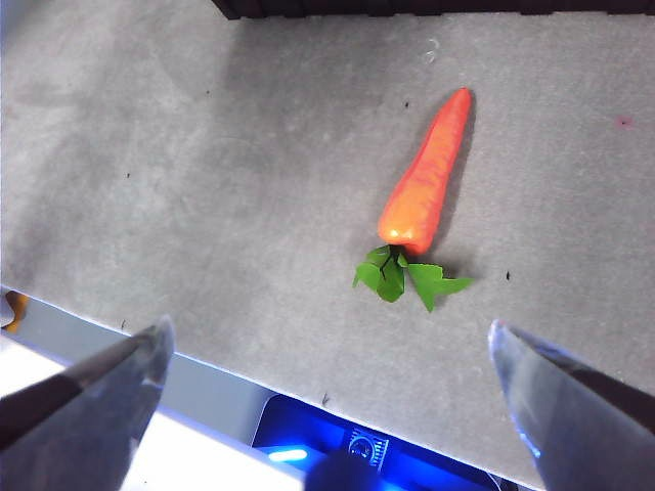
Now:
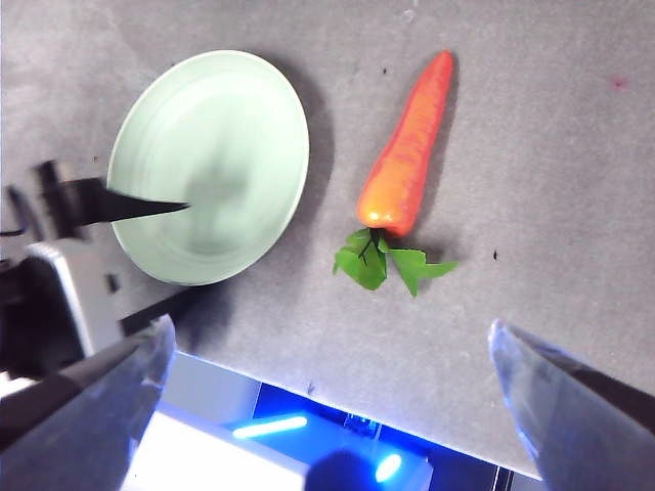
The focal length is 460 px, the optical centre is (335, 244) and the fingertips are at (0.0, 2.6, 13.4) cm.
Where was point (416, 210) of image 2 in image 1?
[433, 230]
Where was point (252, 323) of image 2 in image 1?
[271, 334]
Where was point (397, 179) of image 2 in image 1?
[417, 200]
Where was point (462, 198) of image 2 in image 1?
[477, 222]
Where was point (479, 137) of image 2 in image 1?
[494, 166]
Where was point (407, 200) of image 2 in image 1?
[426, 219]
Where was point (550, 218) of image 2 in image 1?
[559, 242]
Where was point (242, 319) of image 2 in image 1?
[261, 330]
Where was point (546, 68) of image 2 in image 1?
[556, 106]
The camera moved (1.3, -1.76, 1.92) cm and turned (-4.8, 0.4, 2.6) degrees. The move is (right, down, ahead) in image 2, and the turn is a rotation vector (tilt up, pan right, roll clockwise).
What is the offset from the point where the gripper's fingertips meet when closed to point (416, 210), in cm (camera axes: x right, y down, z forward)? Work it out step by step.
Same point in image 1: (433, 230)
Lens distortion: small
Without the rotation = (433, 230) rotated by (4.8, -0.4, -2.6) degrees = (429, 187)
Parallax in y = 187 - 210 = -23 px
Pixels from centre = 187 - 244 = -57 px
Depth = (focal length · move down - pixels from centre · move ahead) / parallax = (460 · (-1.76) - (-57) · 1.92) / (-23) = (-809.6 - (-109.44)) / (-23) = -700.16 / (-23) = 30.4 cm
Right of the camera = (x - centre x) · depth / focal length = (416 - 335) · 30.4 / 460 = 5.4 cm
Down from the camera = (y - centre y) · depth / focal length = (210 - 244) · 30.4 / 460 = -2.2 cm
From the fingertips = (right, down, depth) - fingertips = (5.4, -2.2, 30.4) - (0.0, 2.6, 13.4) = (5.4, -4.8, 17.0) cm
Between the fingers? no
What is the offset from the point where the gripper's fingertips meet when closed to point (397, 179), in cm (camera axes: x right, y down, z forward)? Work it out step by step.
Same point in image 1: (417, 200)
Lens distortion: small
Without the rotation = (417, 200) rotated by (4.8, -0.4, -2.6) degrees = (412, 157)
Parallax in y = 157 - 179 = -22 px
Pixels from centre = 157 - 244 = -87 px
Depth = (focal length · move down - pixels from centre · move ahead) / parallax = (460 · (-1.76) - (-87) · 1.92) / (-22) = (-809.6 - (-167.04)) / (-22) = -642.56 / (-22) = 29.2 cm
Right of the camera = (x - centre x) · depth / focal length = (397 - 335) · 29.2 / 460 = 3.9 cm
Down from the camera = (y - centre y) · depth / focal length = (179 - 244) · 29.2 / 460 = -4.1 cm
From the fingertips = (right, down, depth) - fingertips = (3.9, -4.1, 29.2) - (0.0, 2.6, 13.4) = (3.9, -6.7, 15.8) cm
Between the fingers? no
